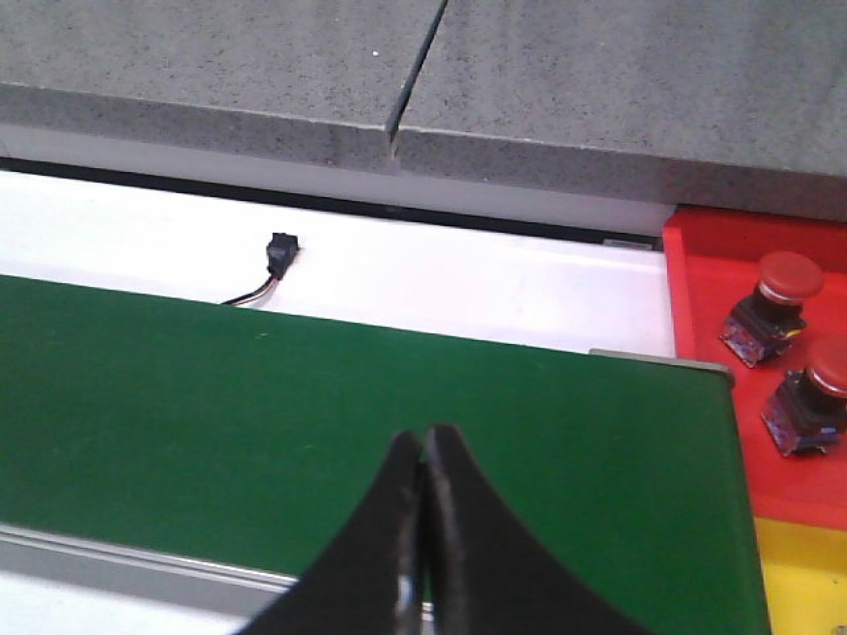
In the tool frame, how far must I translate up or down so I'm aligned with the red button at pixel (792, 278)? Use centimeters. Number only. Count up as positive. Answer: -5.7
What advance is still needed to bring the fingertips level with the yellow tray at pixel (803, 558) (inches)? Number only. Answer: 7.3
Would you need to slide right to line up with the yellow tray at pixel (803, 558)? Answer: yes
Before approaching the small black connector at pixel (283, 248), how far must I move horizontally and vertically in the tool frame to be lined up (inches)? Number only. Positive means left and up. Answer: [4.5, -2.7]
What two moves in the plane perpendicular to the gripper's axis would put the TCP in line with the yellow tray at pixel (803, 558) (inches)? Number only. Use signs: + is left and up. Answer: [-8.0, -7.2]
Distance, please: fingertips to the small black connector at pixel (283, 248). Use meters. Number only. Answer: 0.420
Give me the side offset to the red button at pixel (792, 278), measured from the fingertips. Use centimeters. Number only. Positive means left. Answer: -22.3
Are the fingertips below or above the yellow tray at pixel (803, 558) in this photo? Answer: above
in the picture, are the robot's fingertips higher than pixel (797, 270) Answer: no
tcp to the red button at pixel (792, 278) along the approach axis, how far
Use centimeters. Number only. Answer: 28.6
